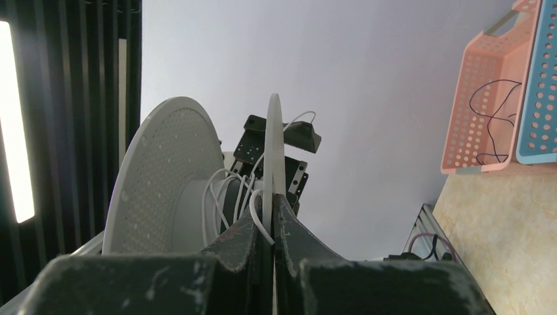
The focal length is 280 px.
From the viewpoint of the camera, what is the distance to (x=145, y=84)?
86.7 cm

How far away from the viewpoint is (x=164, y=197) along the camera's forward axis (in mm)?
171

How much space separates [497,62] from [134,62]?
8.333ft

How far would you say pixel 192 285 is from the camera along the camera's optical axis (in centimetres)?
3.2

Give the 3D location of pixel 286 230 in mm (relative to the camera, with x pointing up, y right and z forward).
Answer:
(-23, 2, 94)

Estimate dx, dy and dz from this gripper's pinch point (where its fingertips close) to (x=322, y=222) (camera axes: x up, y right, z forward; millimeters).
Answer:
(-185, 145, 772)

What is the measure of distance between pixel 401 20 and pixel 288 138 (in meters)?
0.568

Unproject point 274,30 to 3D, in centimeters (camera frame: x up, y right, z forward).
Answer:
(34.3, -1.2, 75.2)

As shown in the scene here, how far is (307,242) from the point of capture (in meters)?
0.084

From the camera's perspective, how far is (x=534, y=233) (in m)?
0.434

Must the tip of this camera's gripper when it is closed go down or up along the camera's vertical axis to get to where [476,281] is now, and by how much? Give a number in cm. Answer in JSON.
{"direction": "down", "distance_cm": 21.3}

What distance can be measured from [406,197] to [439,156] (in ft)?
0.490

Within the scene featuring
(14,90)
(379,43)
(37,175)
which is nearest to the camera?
(379,43)

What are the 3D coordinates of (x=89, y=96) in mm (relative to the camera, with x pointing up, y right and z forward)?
(457, -1368, 2026)

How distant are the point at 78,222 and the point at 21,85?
1.054 m

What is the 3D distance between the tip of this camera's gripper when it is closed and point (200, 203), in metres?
0.074

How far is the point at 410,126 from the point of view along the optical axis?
30.45 inches

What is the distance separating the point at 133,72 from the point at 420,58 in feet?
7.813

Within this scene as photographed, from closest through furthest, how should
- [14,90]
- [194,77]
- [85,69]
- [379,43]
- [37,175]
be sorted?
[379,43] < [194,77] < [14,90] < [37,175] < [85,69]

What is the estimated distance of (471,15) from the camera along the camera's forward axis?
0.664 m

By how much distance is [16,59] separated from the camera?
1611 mm

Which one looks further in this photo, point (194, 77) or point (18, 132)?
point (18, 132)

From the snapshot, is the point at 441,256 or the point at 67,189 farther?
the point at 67,189

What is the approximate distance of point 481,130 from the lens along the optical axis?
0.600 m

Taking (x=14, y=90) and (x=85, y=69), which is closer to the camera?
(x=14, y=90)

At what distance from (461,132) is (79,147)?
92.74 inches

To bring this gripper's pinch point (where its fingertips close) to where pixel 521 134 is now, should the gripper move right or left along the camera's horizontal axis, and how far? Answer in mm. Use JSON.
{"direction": "right", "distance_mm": 344}
